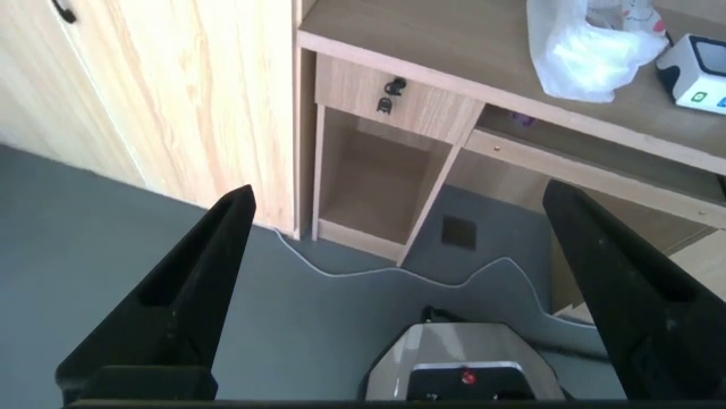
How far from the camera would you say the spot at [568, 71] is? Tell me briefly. The camera is 51.4cm from the spot at [568, 71].
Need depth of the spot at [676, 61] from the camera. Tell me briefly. Its depth is about 59.8cm.
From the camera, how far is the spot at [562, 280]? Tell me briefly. It's roughly 106.7cm from the lens.
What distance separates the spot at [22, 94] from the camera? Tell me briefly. Roughly 87.0cm.
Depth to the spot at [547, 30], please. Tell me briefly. It's roughly 54.5cm from the lens.
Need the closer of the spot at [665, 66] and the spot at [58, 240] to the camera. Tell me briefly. The spot at [665, 66] sits closer.
